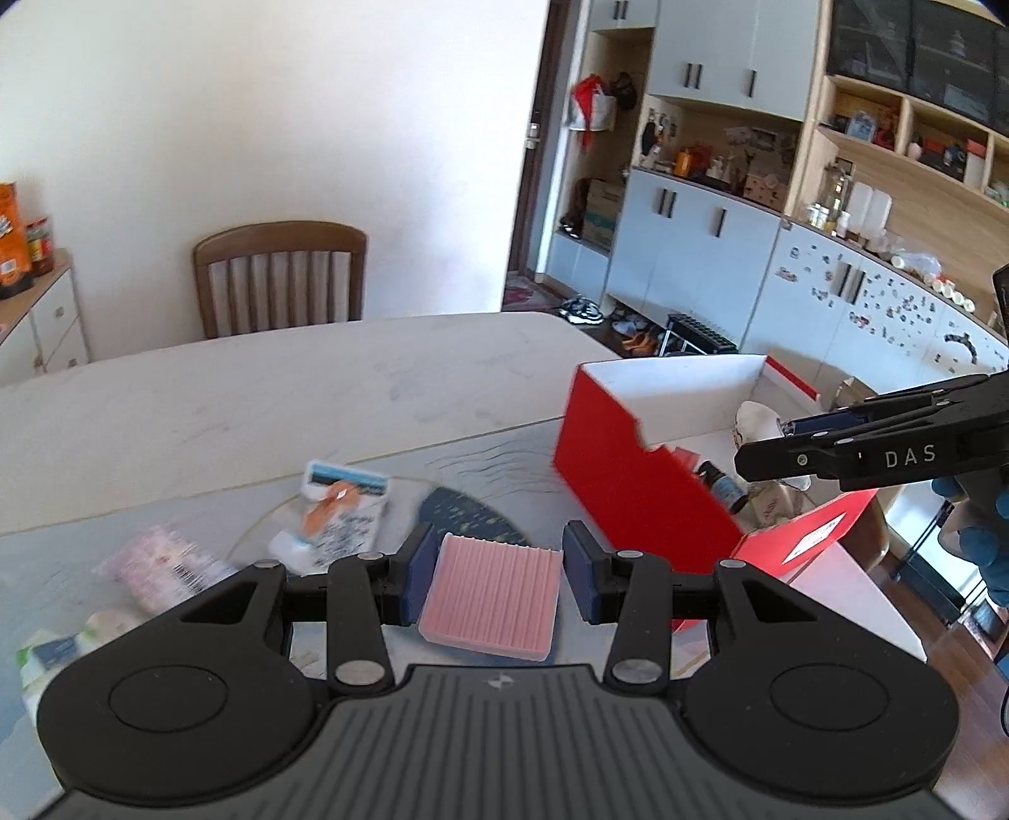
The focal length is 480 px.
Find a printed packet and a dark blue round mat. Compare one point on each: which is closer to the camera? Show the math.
Printed packet: at (344, 515), depth ≈ 35.3 cm
Dark blue round mat: at (467, 515), depth ≈ 39.3 cm
Comparison: 35.3 < 39.3
Closer: printed packet
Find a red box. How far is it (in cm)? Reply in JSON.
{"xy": [631, 480], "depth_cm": 35.1}
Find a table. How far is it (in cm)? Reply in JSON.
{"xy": [253, 392], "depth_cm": 48.9}
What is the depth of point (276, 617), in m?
0.077
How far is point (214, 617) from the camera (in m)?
0.075
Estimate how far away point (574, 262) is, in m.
3.013
